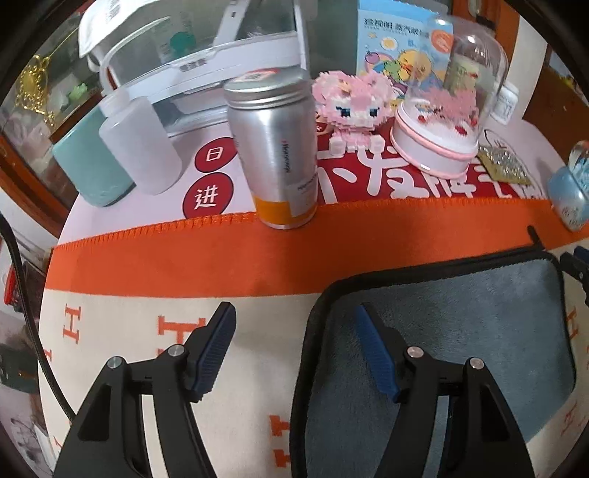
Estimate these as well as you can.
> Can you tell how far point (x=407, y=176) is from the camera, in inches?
~8 inches
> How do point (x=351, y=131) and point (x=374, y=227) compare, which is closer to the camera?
point (x=374, y=227)
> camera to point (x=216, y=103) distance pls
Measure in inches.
~10 inches
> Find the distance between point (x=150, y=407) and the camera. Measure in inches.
~5 inches
